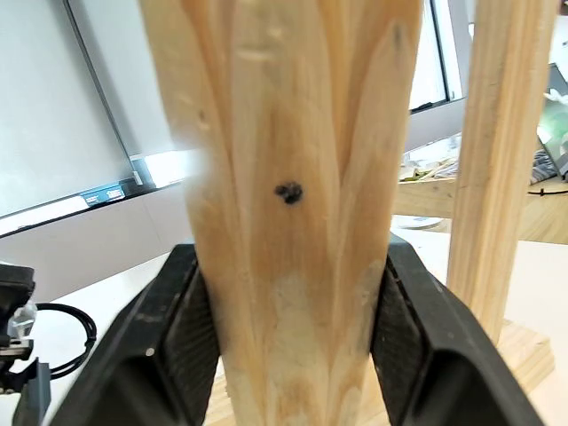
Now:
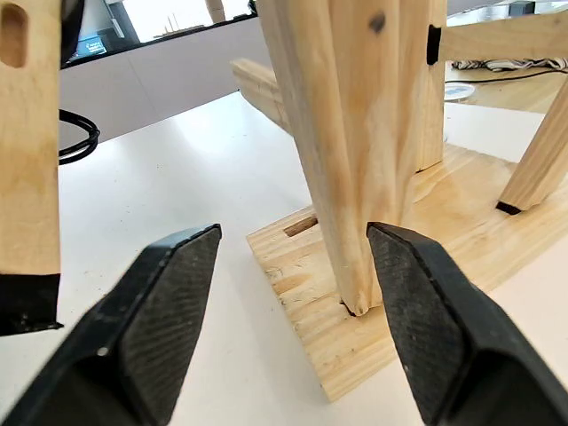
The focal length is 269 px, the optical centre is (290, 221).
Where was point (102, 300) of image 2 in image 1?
on the gripper
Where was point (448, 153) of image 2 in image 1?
hidden
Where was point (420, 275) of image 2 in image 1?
on the gripper
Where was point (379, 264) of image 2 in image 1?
on the gripper
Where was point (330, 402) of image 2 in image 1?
out of view
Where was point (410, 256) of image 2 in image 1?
on the gripper
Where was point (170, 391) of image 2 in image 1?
on the gripper
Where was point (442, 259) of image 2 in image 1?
on the gripper
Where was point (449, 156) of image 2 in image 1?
hidden
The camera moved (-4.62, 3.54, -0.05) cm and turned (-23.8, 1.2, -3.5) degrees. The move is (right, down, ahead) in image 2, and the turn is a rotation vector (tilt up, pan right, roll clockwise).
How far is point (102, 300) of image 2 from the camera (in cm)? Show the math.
Match in image 1: it moves with the camera, so can't triangulate
Depth by eye ≈ 5.8 cm
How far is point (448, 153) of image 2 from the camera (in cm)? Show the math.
Match in image 1: hidden, so can't triangulate
Depth by eye ≈ 28.3 cm
